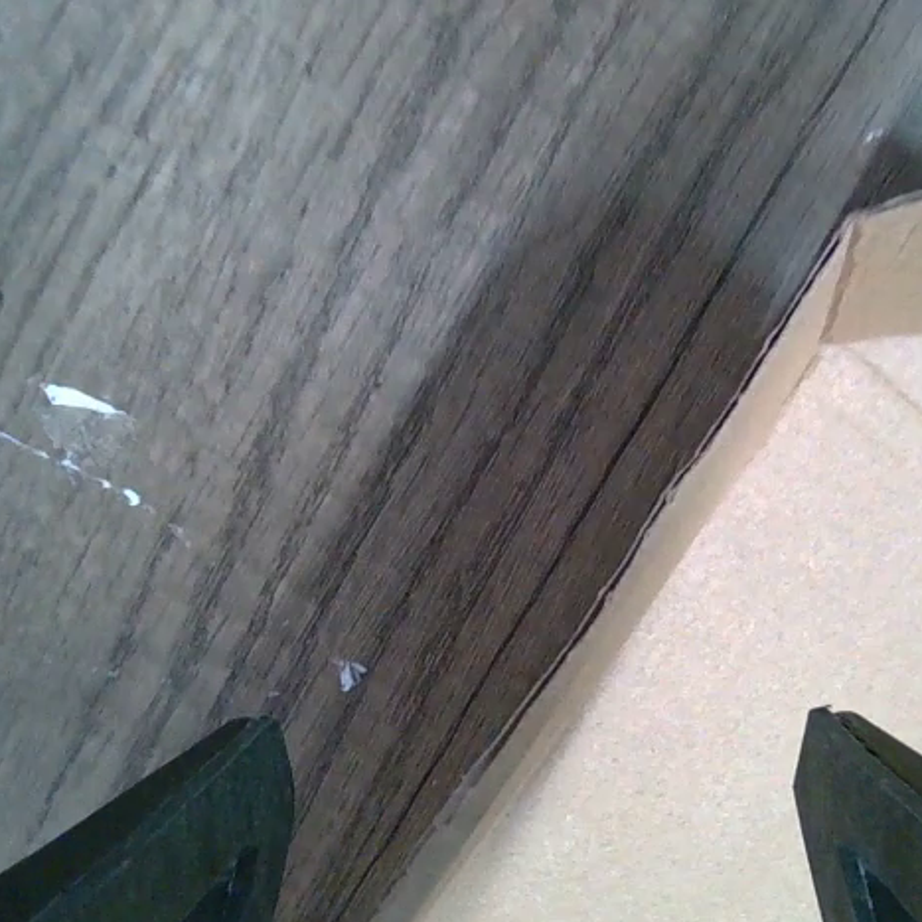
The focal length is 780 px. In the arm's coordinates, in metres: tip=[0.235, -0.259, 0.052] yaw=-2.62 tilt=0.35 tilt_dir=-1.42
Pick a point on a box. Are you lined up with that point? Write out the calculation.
Box: at (917, 522)
Where the gripper would land: (512, 645)
Error right in the picture ≈ 0.078 m
Error up in the picture ≈ 0.020 m
Picture right, in the arm's axes = (cos(yaw), sin(yaw)) = (cos(-2.62), sin(-2.62)) = (-0.867, -0.498)
Picture up, in the arm's axes = (-sin(yaw), cos(yaw)) = (0.498, -0.867)
Move = error right · picture right + error up · picture up = 0.078 · (-0.867, -0.498) + 0.020 · (0.498, -0.867) = (-0.058, -0.056) m
New position = tip + move = (0.235, -0.259) + (-0.058, -0.056) = (0.177, -0.315) m
Distance to move = √((-0.058)² + (-0.056)²) = 0.081 m
Lined up (within 0.02 m)? 0.081 ≥ 0.02, so no
